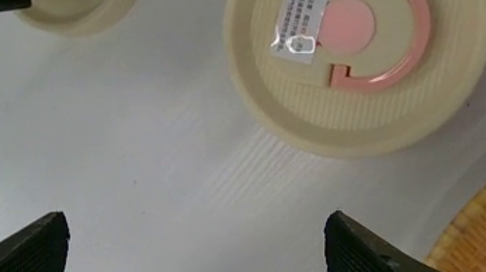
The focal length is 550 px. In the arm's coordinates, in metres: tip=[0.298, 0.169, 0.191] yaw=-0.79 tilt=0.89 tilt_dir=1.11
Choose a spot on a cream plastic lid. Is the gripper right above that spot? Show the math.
Cream plastic lid: at (395, 59)
Spot straight below the gripper: (311, 169)
Offset right in the image ≈ 0.046 m
Offset up in the image ≈ 0.054 m
Image right, in the arm's axes = (cos(yaw), sin(yaw)) = (cos(-0.79), sin(-0.79)) = (0.704, -0.710)
Image up, in the arm's axes = (-sin(yaw), cos(yaw)) = (0.710, 0.704)
Move = offset right × image right + offset up × image up = 0.046 × (0.704, -0.710) + 0.054 × (0.710, 0.704) = (0.071, 0.005) m
Target = tip + move = (0.298, 0.169) + (0.071, 0.005) = (0.369, 0.174) m
Length of the move = √(0.071² + 0.005²) = 0.071 m
Lined up (within 0.02 m)? 0.071 ≥ 0.02, so no
